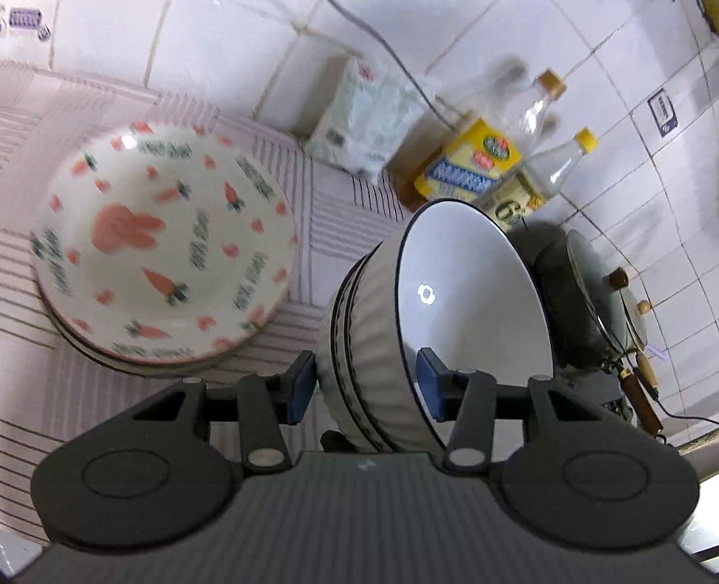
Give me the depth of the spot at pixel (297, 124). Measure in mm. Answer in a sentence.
The camera is separated from the spot at pixel (297, 124) by 358 millimeters.
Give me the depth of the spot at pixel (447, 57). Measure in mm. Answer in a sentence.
The camera is separated from the spot at pixel (447, 57) by 295 millimeters.
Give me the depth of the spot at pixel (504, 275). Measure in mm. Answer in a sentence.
The camera is separated from the spot at pixel (504, 275) by 186 millimeters.
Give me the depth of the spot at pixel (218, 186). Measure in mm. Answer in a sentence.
The camera is separated from the spot at pixel (218, 186) by 248 millimeters.
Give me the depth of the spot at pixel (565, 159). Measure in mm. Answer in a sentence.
The camera is separated from the spot at pixel (565, 159) by 359 millimeters.
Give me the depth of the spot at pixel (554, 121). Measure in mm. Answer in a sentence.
The camera is separated from the spot at pixel (554, 121) by 371 millimeters.
